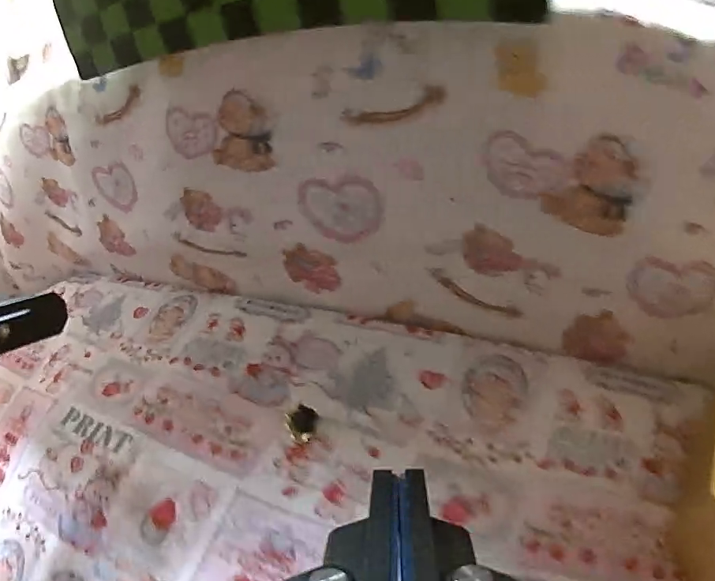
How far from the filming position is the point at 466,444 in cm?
17.1

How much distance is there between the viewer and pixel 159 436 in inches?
7.48

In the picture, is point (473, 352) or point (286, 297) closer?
point (473, 352)

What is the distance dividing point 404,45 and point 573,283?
10.4cm

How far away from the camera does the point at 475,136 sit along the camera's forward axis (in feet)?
0.485

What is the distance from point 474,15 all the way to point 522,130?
0.151 ft

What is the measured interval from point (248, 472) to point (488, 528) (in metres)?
0.093

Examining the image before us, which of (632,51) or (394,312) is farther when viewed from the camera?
(394,312)

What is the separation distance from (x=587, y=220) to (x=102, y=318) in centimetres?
26.3

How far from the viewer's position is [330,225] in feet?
0.652

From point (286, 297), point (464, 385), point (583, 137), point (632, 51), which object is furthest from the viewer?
point (286, 297)

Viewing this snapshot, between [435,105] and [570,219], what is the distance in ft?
0.193

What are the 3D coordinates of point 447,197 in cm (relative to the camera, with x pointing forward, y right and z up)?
(16.9, 3.1, 3.3)

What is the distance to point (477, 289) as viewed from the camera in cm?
19.2

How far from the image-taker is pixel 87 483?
0.577 feet

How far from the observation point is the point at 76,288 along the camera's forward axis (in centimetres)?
30.2

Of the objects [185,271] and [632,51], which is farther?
[185,271]

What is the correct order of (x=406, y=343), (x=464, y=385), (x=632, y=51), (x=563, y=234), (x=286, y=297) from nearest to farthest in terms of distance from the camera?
(x=632, y=51) → (x=563, y=234) → (x=464, y=385) → (x=406, y=343) → (x=286, y=297)

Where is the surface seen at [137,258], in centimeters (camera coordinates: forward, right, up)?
(26.8, -13.1, 2.2)

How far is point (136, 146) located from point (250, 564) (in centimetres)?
18.6

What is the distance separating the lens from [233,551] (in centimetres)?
15.0

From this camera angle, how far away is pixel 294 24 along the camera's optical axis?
12.2 centimetres

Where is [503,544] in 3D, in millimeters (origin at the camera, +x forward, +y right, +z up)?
(139, 48, -83)
